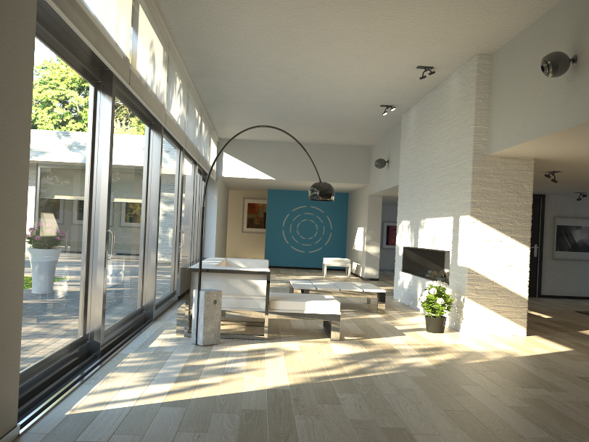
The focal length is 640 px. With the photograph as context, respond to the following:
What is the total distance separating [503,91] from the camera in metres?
6.59

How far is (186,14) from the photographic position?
621 centimetres

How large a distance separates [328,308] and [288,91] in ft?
13.8

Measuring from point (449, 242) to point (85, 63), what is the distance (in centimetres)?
475

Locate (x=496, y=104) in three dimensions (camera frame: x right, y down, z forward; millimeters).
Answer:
(2130, -1230, 6779)

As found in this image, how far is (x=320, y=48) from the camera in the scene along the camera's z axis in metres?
7.09

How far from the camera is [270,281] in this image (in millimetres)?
12964

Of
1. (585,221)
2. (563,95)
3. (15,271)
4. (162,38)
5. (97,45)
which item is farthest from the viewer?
(585,221)

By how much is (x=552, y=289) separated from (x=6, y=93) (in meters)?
11.3

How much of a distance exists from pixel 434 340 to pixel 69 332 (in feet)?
11.7

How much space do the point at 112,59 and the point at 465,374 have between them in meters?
3.44

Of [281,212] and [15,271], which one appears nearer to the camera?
[15,271]

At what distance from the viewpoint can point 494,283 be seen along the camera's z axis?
6.98m

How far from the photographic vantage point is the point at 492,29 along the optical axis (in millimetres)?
6181

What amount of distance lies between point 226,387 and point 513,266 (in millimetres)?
4064

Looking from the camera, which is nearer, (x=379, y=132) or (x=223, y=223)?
(x=379, y=132)

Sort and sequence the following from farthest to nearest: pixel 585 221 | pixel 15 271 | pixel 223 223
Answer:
1. pixel 223 223
2. pixel 585 221
3. pixel 15 271

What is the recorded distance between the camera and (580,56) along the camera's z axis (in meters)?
4.99

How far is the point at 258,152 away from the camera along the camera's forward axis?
1458 cm

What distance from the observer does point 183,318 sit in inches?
238

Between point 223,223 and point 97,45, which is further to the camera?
point 223,223

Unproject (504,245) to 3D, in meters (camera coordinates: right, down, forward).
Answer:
(2.29, 0.27, 6.98)

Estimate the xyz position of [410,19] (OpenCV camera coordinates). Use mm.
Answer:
(1085, -1877, 6012)
